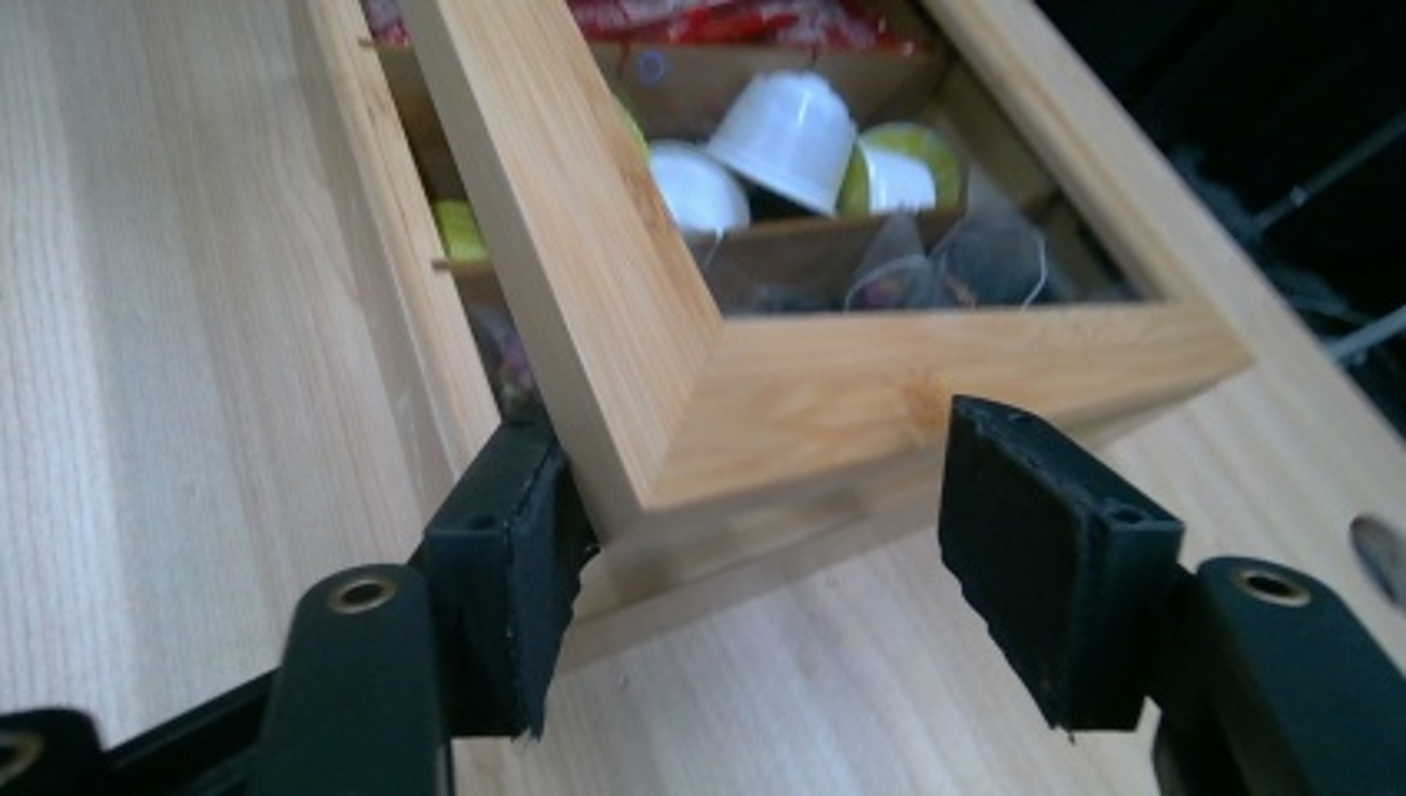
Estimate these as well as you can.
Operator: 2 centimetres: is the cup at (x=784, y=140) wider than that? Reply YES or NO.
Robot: YES
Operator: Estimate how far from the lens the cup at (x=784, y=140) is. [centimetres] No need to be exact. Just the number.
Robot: 22
